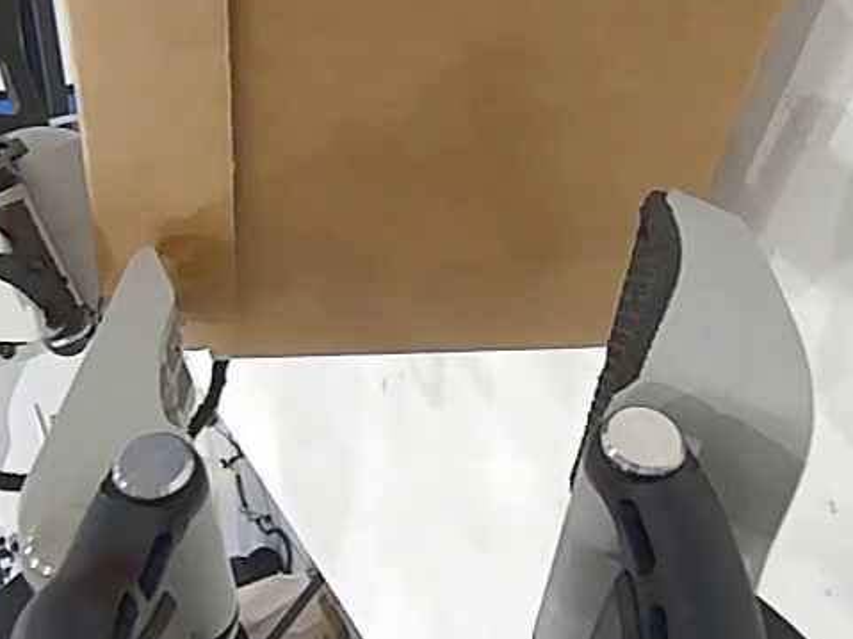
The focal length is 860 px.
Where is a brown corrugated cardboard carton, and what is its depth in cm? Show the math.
Position in the image: (401, 36)
Edge pixels: (70, 27), (734, 115)
Size in the image = sqrt((734 - 70)^2 + (115 - 27)^2) = 670 px
True size ≈ 9.7 cm
Depth = focal length * true size / size in the image = 860 * 9.7 / 670 = 12.5 cm
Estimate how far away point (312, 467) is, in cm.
40.9
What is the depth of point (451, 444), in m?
0.28
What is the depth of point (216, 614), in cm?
8.5
